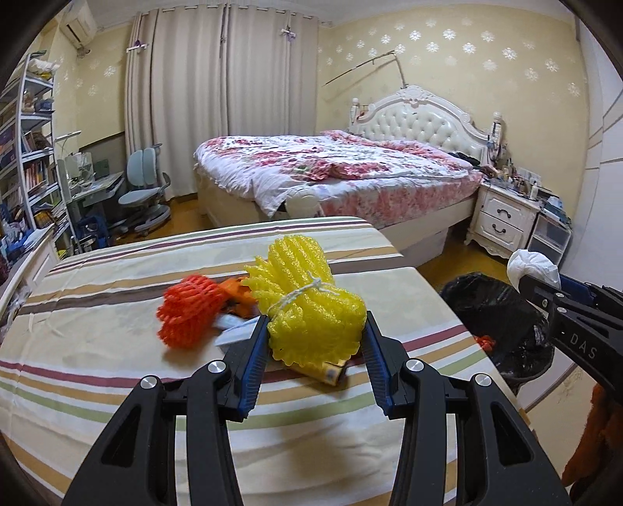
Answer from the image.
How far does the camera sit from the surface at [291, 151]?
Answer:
1.30 meters
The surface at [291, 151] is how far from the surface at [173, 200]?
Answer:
1.96 meters
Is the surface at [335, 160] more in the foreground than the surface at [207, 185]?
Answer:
yes
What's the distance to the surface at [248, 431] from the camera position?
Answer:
0.14 meters
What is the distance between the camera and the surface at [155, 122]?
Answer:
1.82 meters
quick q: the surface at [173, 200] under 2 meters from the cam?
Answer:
no
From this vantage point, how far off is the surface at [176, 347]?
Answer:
0.20 meters
